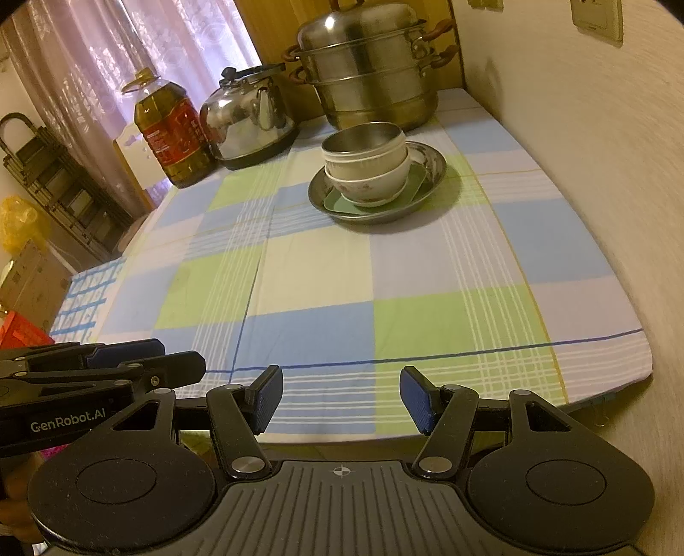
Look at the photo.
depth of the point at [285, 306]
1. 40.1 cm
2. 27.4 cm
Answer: 1
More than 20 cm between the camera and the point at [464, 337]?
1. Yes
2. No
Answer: 1
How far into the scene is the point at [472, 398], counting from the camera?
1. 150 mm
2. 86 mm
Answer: 2
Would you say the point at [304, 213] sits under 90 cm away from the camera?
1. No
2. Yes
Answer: 2
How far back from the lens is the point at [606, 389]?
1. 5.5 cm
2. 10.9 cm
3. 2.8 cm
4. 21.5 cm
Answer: 4
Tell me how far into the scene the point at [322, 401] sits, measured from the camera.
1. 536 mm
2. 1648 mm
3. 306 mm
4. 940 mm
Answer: 3
